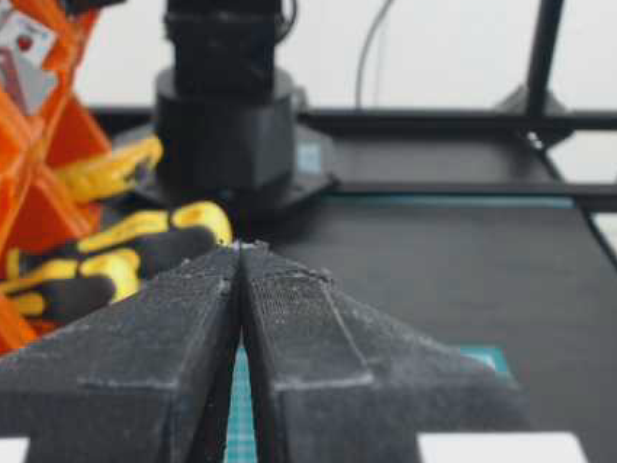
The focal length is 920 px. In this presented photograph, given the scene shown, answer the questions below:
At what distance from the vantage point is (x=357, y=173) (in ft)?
3.171

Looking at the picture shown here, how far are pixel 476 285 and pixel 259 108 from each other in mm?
238

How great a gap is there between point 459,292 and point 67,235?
0.380 meters

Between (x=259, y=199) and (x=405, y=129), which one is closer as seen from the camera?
(x=259, y=199)

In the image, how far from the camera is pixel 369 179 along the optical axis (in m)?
0.954

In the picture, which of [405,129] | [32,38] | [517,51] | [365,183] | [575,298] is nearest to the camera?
[32,38]

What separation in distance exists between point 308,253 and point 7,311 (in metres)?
0.441

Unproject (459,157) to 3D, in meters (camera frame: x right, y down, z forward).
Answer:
(0.164, -0.081, 1.018)

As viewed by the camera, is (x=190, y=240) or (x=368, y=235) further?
(x=368, y=235)

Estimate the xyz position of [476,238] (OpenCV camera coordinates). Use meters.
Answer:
(0.148, 0.006, 0.823)

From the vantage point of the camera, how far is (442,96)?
238.8 cm

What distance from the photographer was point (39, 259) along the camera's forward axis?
43.0 centimetres

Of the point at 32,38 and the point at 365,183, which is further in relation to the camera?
the point at 365,183

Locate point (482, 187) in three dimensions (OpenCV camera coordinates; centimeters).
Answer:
(16.8, -4.2, 90.4)

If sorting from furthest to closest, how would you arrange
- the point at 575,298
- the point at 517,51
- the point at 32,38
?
the point at 517,51, the point at 575,298, the point at 32,38

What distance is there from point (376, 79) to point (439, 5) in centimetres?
23.3

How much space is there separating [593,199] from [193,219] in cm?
61.1

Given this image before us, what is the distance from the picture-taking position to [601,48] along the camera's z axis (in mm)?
2355

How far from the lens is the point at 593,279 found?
777 millimetres

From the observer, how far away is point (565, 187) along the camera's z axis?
0.926m

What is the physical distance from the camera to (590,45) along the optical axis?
234.4 cm

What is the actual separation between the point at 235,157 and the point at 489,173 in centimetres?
30.5

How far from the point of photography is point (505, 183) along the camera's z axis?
2.999 ft
